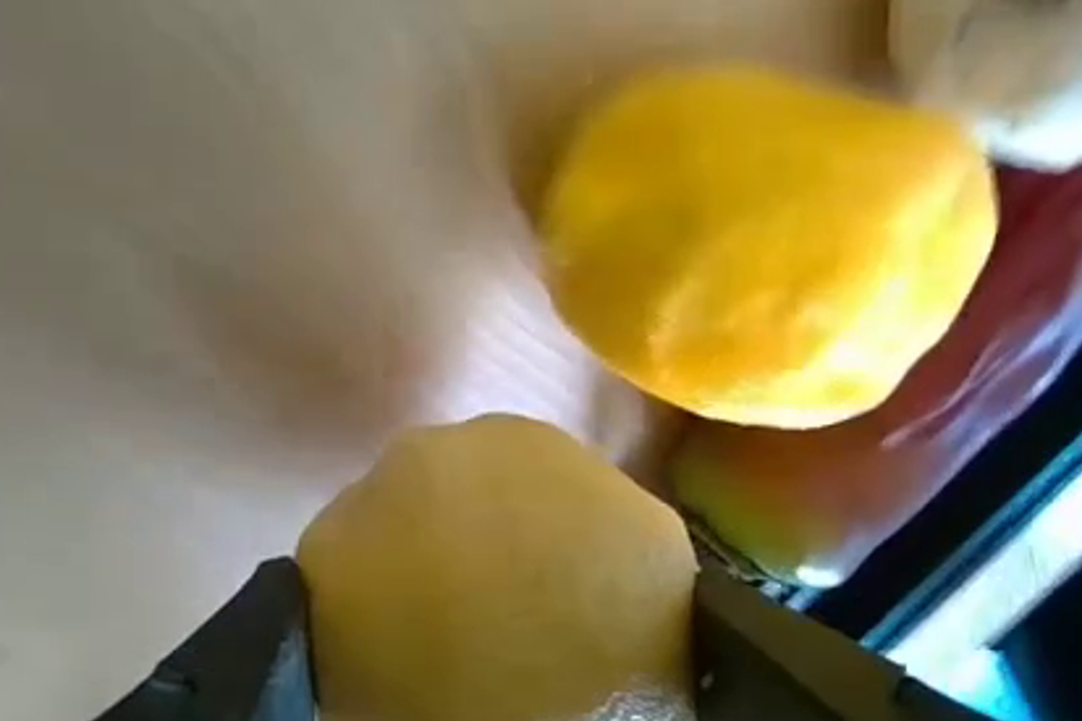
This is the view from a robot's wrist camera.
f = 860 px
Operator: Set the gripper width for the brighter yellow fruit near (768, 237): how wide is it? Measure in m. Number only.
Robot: 0.061
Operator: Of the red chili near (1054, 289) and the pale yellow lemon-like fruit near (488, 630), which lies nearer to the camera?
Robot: pale yellow lemon-like fruit
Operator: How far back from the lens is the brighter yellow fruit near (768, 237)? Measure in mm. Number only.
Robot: 102
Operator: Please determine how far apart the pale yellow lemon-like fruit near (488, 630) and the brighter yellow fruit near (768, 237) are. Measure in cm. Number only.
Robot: 5.8
